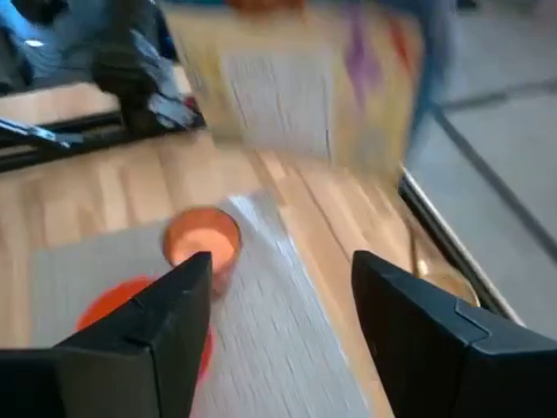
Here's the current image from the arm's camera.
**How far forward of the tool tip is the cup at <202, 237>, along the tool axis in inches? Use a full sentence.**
Along the gripper's pointing direction, the cup at <202, 237> lies ahead of the fingertips by 13.0 inches.

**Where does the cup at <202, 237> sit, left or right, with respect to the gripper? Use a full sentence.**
Horizontally, the cup at <202, 237> is offset from the gripper to the left.

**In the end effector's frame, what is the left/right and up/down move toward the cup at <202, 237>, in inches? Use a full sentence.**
To line the gripper up with the cup at <202, 237> in its own frame, it should move 3.0 inches left and 5.6 inches down.

